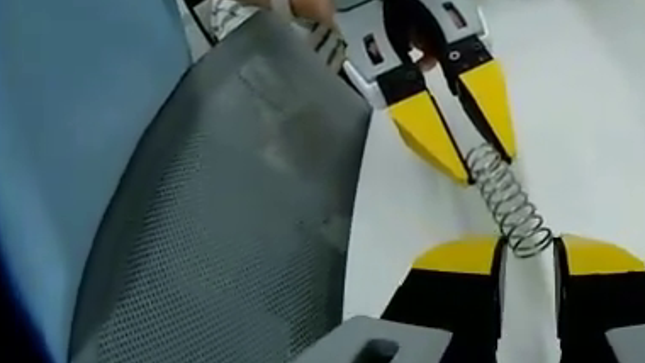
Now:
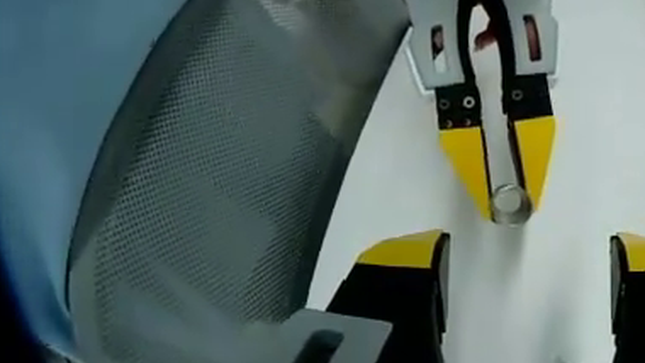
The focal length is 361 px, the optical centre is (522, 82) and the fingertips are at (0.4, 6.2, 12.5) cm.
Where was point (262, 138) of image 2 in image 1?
[258, 242]
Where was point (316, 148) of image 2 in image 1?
[314, 252]
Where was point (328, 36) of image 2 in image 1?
[300, 143]
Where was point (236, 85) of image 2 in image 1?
[223, 192]
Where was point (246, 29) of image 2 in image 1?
[222, 137]
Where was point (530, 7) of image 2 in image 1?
out of view
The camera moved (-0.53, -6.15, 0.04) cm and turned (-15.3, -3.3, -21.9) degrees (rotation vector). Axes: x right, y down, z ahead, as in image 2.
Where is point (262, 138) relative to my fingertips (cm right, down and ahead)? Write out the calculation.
In image 1: (258, 242)
Lens distortion: large, but it has little effect on this depth
Corrected for the turn = (258, 242) rotated by (15.3, 3.3, 21.9) degrees = (279, 40)
Disparity in y = 40 - 138 = -98 px
Pixels from centre = 40 - 82 = -42 px
Depth = (focal length * move down - pixels from centre * move ahead) / disparity = (361 * (-6.15) - (-42) * 0.04) / (-98) = (-2220.15 - (-1.68)) / (-98) = -2218.47 / (-98) = 22.6 cm
Right of the camera: about -20.3 cm
Down from the camera: about 4.4 cm
From the fingertips = (right, down, depth) - fingertips = (-20.3, 4.4, 22.6) - (0.4, 6.2, 12.5) = (-20.7, -1.8, 10.1) cm
Between the fingers? no
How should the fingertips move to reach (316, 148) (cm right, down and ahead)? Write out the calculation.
In image 1: (314, 252)
Lens distortion: large, but it has little effect on this depth
Corrected for the turn = (314, 252) rotated by (15.3, 3.3, 21.9) degrees = (324, 68)
Disparity in y = 68 - 148 = -80 px
Pixels from centre = 68 - 82 = -14 px
Depth = (focal length * move down - pixels from centre * move ahead) / disparity = (361 * (-6.15) - (-14) * 0.04) / (-80) = (-2220.15 - (-0.56)) / (-80) = -2219.59 / (-80) = 27.7 cm
Right of the camera: about -18.1 cm
Down from the camera: about 5.9 cm
From the fingertips = (right, down, depth) - fingertips = (-18.1, 5.9, 27.7) - (0.4, 6.2, 12.5) = (-18.5, -0.3, 15.2) cm
Between the fingers? no
